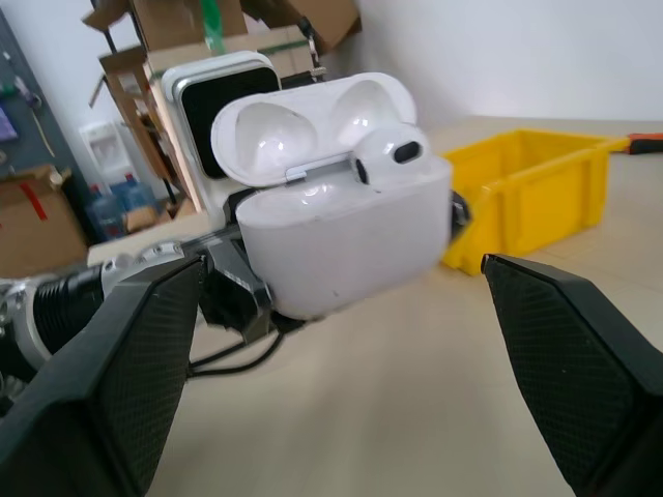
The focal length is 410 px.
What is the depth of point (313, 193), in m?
0.099
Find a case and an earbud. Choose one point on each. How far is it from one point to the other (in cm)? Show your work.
Case: pixel (333, 238), depth ≈ 9.3 cm
Earbud: pixel (392, 154), depth ≈ 9.5 cm
Offset in the image plane ≈ 2.4 cm
Depth offset = 9.5 − 9.3 = 0.2 cm
Total distance = √(offset in the image plane² + depth offset²) = √(2.4² + 0.2²) = 2.4 cm
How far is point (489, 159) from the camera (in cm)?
44.4
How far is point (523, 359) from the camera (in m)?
0.085
